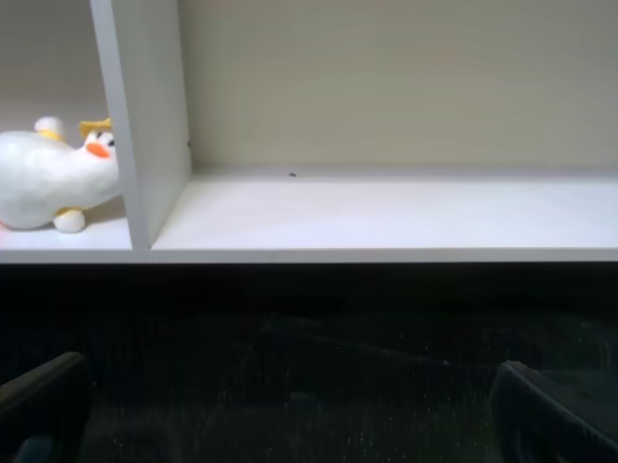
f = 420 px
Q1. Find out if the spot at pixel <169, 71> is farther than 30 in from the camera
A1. No

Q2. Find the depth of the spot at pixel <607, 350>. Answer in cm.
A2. The camera is 35.7 cm from the spot at pixel <607, 350>.

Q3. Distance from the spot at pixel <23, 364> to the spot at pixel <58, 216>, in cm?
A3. roughly 12.0 cm

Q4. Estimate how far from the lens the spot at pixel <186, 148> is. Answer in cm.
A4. Somewhere near 43.3 cm.

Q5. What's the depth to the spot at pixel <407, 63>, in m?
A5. Approximately 0.446 m.

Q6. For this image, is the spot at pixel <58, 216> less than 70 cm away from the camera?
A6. Yes

